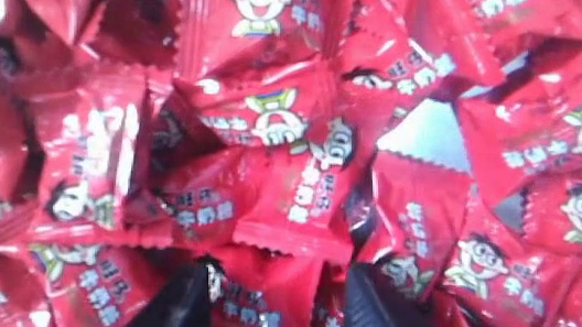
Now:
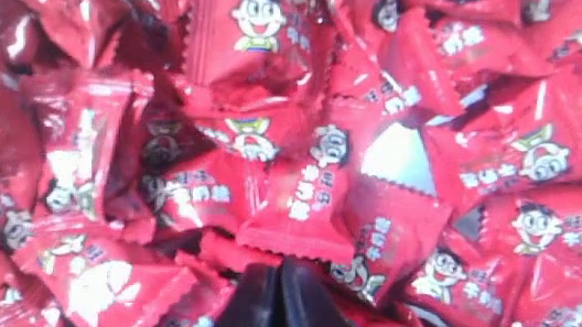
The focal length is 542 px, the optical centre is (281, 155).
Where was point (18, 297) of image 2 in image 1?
[2, 299]
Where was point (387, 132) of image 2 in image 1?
[416, 108]
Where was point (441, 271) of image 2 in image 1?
[479, 262]
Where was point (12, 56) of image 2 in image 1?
out of view
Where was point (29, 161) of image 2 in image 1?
[8, 145]
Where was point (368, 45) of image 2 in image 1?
[394, 6]
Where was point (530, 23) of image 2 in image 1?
out of view
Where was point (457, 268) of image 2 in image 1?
[497, 260]
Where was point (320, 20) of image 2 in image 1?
out of view
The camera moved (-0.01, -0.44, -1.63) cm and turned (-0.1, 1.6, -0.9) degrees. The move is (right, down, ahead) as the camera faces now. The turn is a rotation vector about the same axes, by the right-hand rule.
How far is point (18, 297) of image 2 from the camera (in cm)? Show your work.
In image 1: (2, 299)
Lens distortion: small
Without the rotation = (2, 299) rotated by (0.1, -1.6, 0.9) degrees = (-20, 296)
Disparity in x = -20 - 18 = -38 px
Pixels from centre = -20 - 281 = -301 px
Depth = (focal length * move right - pixels from centre * move ahead) / disparity = (542 * (-0.01) - (-301) * (-1.63)) / (-38) = (-5.42 - 490.63) / (-38) = -496.05 / (-38) = 13.1 cm
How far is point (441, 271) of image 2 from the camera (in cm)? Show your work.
In image 1: (479, 262)
Lens distortion: small
Without the rotation = (479, 262) rotated by (0.1, -1.6, 0.9) degrees = (460, 263)
Disparity in x = 460 - 441 = 19 px
Pixels from centre = 460 - 281 = 179 px
Depth = (focal length * move right - pixels from centre * move ahead) / disparity = (542 * (-0.01) - 179 * (-1.63)) / 19 = (-5.42 - (-291.77)) / 19 = 286.35 / 19 = 15.1 cm
